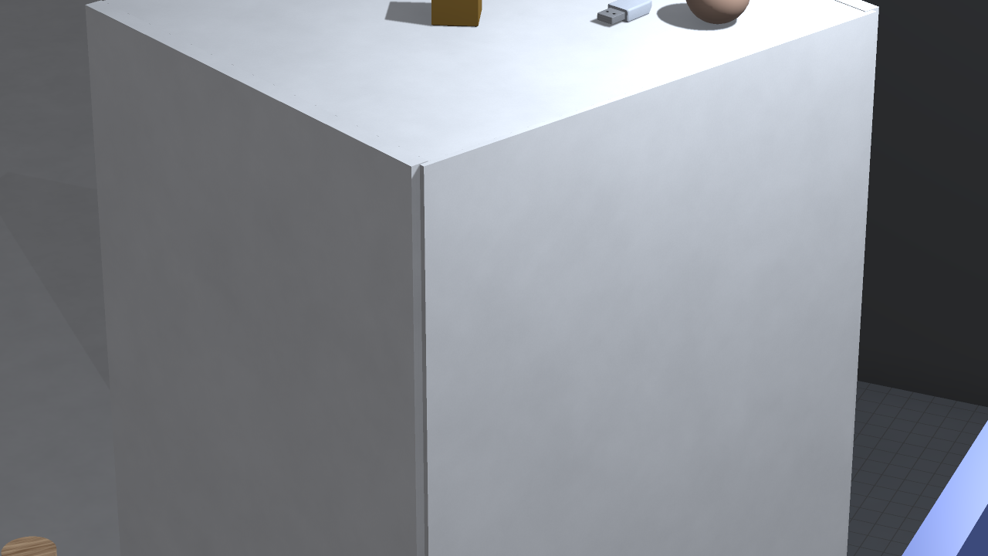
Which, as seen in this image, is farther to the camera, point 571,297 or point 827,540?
point 827,540

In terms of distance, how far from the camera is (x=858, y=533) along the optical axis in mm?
2278

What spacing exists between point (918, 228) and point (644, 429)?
2.110ft

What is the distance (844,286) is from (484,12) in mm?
290

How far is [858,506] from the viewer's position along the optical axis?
231.4 centimetres

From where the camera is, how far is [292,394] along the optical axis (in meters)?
1.800

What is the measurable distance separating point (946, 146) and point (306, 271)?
78.5 centimetres

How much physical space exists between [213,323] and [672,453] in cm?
29.1

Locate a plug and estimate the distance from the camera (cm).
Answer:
[624,11], 182.5 cm

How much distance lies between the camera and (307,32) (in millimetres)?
1814

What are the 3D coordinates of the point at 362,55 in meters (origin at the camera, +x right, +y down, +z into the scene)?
(-0.077, -0.130, 1.782)

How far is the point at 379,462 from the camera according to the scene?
5.734ft

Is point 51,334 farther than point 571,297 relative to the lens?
Yes

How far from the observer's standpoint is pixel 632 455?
6.024 ft

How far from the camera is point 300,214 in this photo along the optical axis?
173.6 cm

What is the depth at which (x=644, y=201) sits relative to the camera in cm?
176.5

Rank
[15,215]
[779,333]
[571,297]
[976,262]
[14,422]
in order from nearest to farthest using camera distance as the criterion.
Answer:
[571,297]
[779,333]
[976,262]
[14,422]
[15,215]

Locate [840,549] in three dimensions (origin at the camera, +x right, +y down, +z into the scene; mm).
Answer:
(228, 179, 2009)
